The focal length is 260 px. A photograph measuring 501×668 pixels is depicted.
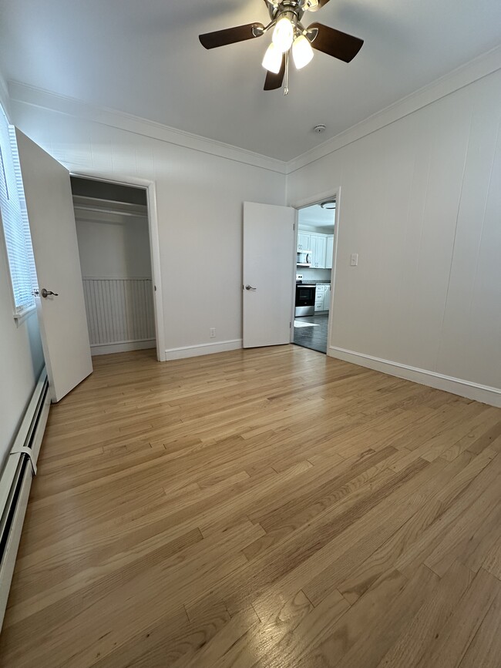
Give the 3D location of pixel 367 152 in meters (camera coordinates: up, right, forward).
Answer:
(1.87, 1.21, 2.68)

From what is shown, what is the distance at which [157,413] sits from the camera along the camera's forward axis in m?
1.95

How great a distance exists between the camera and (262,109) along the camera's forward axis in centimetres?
247

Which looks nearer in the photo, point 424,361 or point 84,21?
point 84,21

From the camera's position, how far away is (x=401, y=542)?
100cm

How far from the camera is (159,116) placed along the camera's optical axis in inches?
103

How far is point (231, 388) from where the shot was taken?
7.84 feet

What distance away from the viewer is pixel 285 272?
3.81 m

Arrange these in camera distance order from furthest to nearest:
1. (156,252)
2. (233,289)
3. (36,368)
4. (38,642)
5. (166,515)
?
1. (233,289)
2. (156,252)
3. (36,368)
4. (166,515)
5. (38,642)

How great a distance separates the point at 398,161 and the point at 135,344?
3735mm

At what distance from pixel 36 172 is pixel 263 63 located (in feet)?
5.87

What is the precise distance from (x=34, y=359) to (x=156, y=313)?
4.00 ft

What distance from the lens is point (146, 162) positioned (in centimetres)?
277

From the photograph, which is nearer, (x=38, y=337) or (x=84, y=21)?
(x=84, y=21)

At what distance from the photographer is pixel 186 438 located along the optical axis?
1.64 meters

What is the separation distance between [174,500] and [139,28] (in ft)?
9.16

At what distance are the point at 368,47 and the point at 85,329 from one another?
328cm

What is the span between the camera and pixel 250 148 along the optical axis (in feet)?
10.7

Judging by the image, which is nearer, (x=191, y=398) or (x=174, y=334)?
(x=191, y=398)

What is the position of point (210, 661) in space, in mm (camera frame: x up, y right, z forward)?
(-859, -104, 681)

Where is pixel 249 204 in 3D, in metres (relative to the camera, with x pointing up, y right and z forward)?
(1.68, -0.02, 3.38)

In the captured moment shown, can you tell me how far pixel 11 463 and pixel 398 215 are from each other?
330cm

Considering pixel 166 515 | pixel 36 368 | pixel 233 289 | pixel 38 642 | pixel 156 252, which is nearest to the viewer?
pixel 38 642
